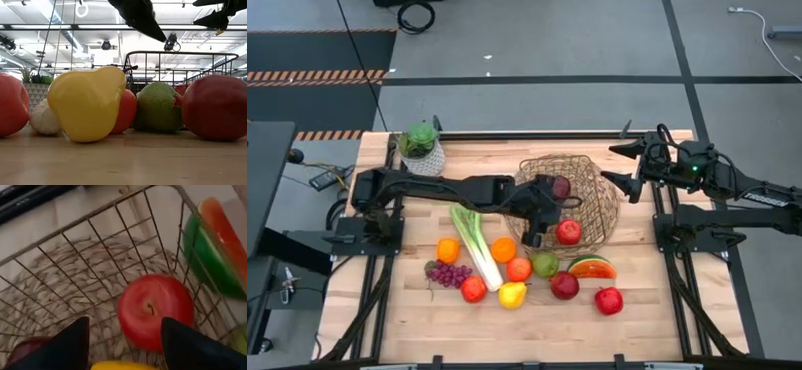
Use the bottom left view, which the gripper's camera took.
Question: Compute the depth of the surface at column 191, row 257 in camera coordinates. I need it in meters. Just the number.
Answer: 0.291

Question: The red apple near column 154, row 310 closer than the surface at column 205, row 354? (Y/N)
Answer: N

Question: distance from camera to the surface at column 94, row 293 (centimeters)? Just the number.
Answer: 32.8

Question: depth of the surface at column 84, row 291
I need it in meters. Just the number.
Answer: 0.332

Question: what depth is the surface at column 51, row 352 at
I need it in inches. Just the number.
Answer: 2.6

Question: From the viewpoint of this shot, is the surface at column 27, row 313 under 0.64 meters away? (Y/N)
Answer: Y

